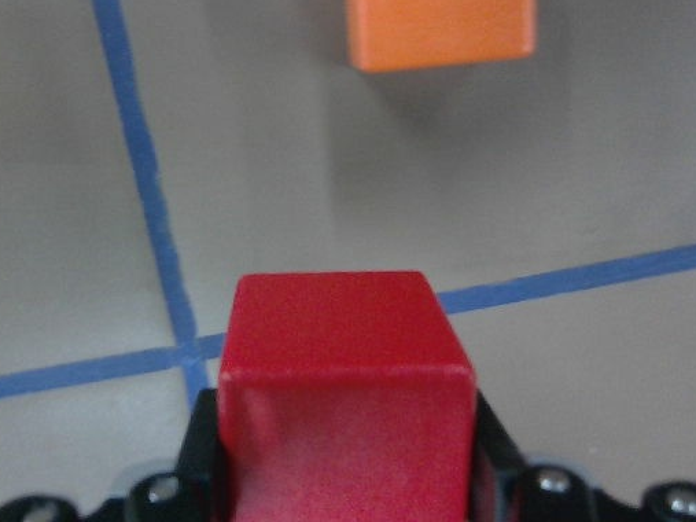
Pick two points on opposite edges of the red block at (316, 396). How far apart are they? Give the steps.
True size ≈ 4.9 cm
Endpoints: (218, 396), (474, 396)
Size in pixels = 474 - 218 = 256 px
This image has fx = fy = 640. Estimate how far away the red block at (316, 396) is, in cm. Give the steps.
Depth = focal length × true size / size in pixels = 640 × 4.9 / 256 = 12.2 cm
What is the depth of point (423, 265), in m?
0.246
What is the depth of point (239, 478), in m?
0.125
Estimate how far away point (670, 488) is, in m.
0.106
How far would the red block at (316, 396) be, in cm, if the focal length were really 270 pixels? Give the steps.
Depth = focal length × true size / size in pixels = 270 × 4.9 / 256 = 5.2 cm
